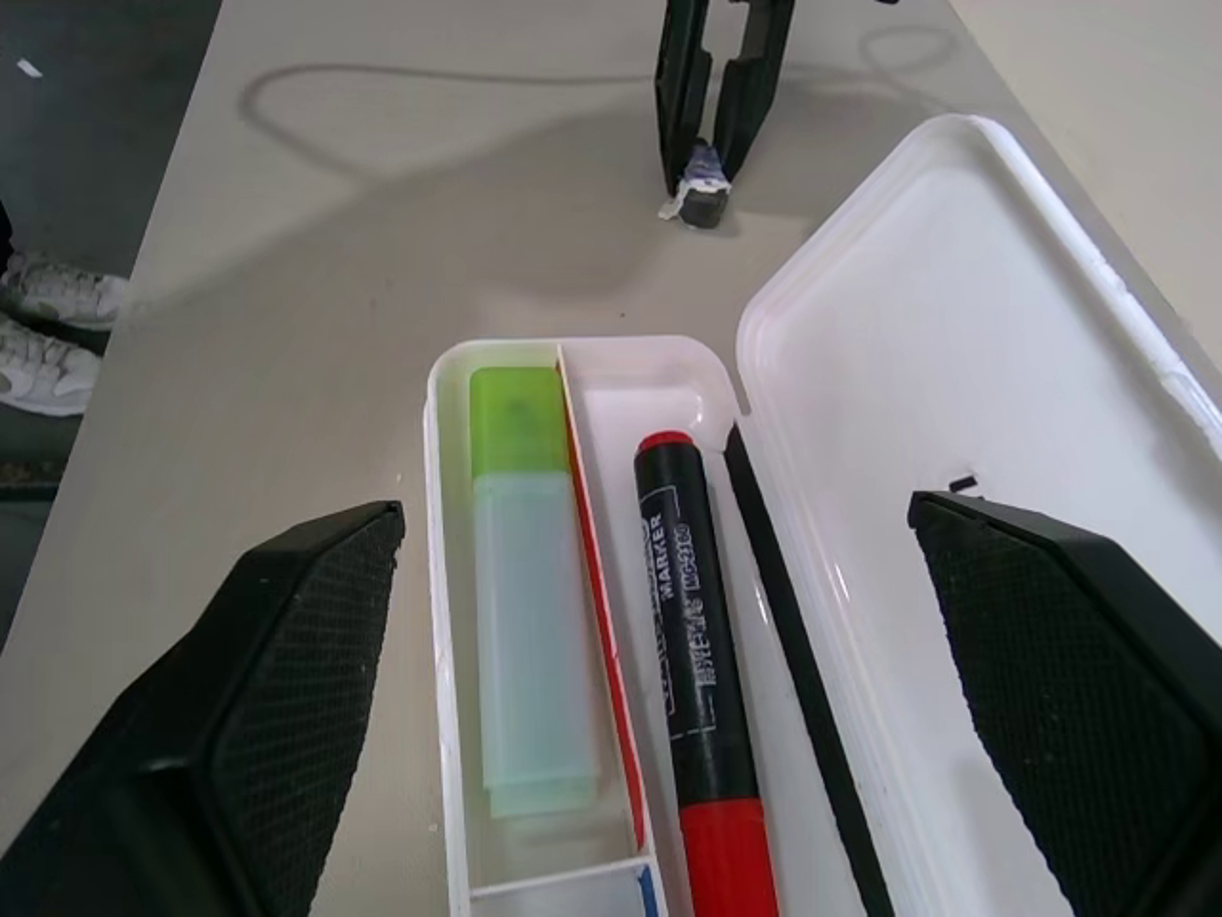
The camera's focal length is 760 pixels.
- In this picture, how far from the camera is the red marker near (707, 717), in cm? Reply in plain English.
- The range from the camera to the red marker near (707, 717) is 17.1 cm.
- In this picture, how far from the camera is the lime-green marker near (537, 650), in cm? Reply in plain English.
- The range from the camera to the lime-green marker near (537, 650) is 18.0 cm.
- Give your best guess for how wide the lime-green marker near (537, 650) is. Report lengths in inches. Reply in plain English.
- The lime-green marker near (537, 650) is roughly 1.0 in across.
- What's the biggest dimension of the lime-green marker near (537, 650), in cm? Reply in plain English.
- Lengthwise, the lime-green marker near (537, 650) comes in at around 11.7 cm.
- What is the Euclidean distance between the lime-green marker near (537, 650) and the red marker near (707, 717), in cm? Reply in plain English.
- Going straight from the lime-green marker near (537, 650) to the red marker near (707, 717) covers 4.2 cm.
